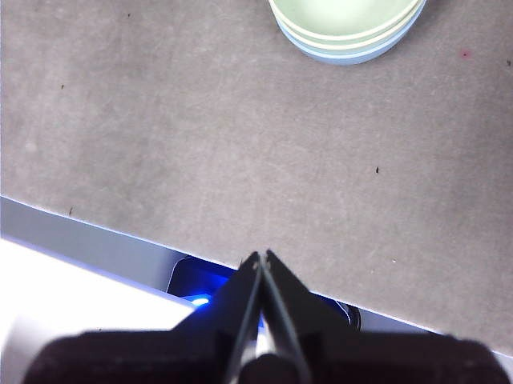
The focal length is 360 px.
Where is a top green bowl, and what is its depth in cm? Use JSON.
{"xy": [339, 20], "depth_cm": 37.1}
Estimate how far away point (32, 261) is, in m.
0.439
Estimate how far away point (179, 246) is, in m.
0.391
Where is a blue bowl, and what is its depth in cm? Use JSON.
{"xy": [367, 54], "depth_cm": 30.8}
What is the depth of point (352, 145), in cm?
35.5
